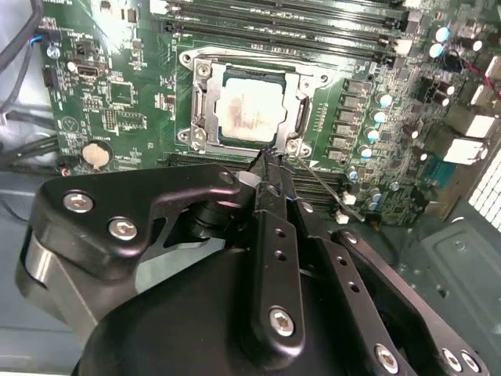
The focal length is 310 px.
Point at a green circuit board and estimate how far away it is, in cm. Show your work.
Pixel: (119, 77)
Endpoints: (54, 112), (446, 112)
Size in pixels = 446 - 54 = 392 px
Real size ~ 28.7 cm
Distance from the camera = focal length * real size / size in pixels = 310 * 28.7 / 392 = 22.7 cm
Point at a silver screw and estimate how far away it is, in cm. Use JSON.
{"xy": [77, 203], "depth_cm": 6.9}
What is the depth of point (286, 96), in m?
0.211
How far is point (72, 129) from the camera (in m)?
0.231
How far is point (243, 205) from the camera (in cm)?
11.4
